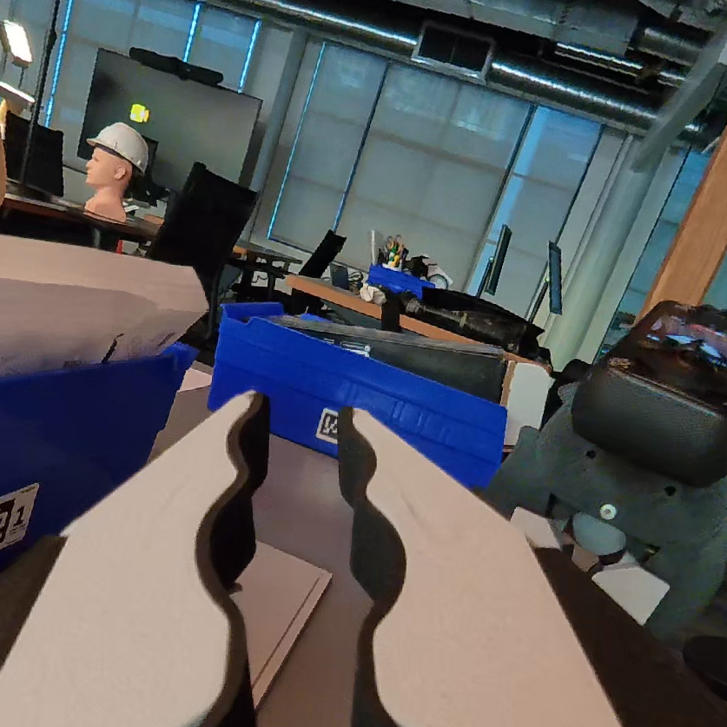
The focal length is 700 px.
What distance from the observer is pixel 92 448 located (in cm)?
33.0

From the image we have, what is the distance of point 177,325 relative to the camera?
37.3 cm

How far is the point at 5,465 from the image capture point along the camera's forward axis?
0.873 ft

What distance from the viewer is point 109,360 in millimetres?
319

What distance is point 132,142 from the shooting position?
311.9 cm

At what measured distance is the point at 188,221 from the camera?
260.9cm

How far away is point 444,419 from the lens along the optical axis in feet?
2.089
